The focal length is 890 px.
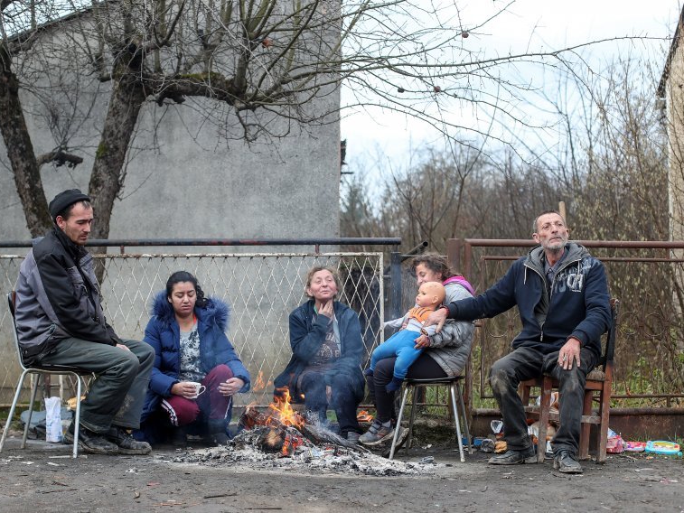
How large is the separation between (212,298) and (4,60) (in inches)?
130

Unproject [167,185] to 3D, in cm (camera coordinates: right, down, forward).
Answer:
(-214, -87, 1086)

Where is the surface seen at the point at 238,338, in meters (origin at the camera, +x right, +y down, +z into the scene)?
(-1.17, 0.92, 9.96)

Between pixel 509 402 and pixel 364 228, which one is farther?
pixel 364 228

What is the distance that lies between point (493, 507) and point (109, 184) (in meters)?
5.57

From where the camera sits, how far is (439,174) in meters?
23.4

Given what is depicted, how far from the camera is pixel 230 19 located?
26.5 feet

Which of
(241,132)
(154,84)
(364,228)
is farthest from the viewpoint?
(364,228)

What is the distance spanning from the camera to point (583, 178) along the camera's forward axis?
55.3 feet

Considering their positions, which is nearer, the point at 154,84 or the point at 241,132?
the point at 154,84

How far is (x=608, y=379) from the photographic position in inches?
246

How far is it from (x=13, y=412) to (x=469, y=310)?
344 centimetres

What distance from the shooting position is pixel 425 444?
7177 mm

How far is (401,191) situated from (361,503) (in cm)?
1593

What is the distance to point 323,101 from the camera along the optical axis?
10.9 m

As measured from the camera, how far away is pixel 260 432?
635cm

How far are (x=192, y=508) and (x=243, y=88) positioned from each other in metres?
4.97

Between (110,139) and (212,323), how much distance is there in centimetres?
278

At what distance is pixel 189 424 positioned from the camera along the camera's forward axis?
695 centimetres

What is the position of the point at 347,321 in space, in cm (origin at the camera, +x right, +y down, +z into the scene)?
(4, 52, 708)

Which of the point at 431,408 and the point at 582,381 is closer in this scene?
the point at 582,381

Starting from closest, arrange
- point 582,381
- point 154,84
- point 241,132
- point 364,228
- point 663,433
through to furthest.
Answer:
1. point 582,381
2. point 663,433
3. point 154,84
4. point 241,132
5. point 364,228

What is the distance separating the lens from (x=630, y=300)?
30.4ft
